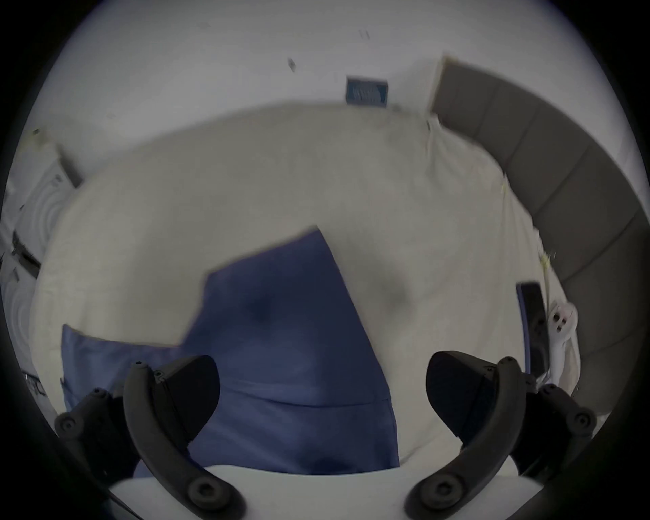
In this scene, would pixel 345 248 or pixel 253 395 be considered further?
pixel 345 248

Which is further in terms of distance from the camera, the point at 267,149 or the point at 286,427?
the point at 267,149

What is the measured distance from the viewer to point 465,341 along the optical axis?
17.4 cm

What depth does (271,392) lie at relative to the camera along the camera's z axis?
0.509ft

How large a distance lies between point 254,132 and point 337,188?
333 millimetres

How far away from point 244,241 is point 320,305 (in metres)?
0.128

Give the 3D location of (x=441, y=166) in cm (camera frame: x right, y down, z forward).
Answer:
(24.8, -20.2, 33.1)

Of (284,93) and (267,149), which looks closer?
(267,149)

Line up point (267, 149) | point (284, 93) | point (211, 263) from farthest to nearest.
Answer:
point (284, 93) → point (267, 149) → point (211, 263)

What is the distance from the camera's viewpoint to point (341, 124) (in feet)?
1.403

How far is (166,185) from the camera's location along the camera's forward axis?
306 millimetres

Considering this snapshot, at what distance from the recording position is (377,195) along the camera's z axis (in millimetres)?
277

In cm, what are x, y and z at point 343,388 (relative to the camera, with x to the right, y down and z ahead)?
(1.7, 12.3, 15.8)

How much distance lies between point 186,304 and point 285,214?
0.177 m

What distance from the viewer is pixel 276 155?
33.9 cm

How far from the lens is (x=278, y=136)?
390 mm

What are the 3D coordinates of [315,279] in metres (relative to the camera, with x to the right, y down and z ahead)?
(-0.011, 0.021, 0.208)

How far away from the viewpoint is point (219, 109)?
58.3 cm

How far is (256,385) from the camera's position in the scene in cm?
15.7

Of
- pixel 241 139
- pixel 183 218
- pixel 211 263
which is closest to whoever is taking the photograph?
pixel 211 263

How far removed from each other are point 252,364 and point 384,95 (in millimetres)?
984

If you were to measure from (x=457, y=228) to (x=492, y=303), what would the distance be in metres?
0.124

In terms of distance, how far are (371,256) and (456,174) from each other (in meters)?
0.301
